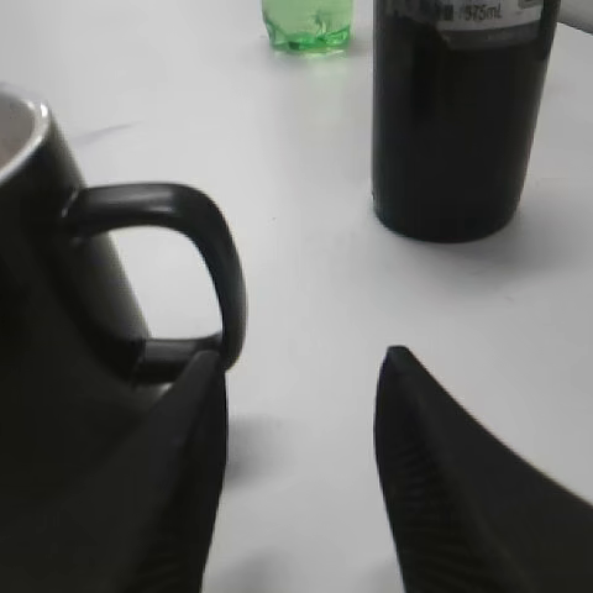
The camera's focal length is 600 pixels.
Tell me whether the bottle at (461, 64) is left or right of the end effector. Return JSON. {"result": "right"}
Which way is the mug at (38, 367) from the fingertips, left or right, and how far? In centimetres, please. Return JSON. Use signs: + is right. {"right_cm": -5.6}
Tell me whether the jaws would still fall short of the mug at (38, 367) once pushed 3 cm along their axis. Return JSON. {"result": false}
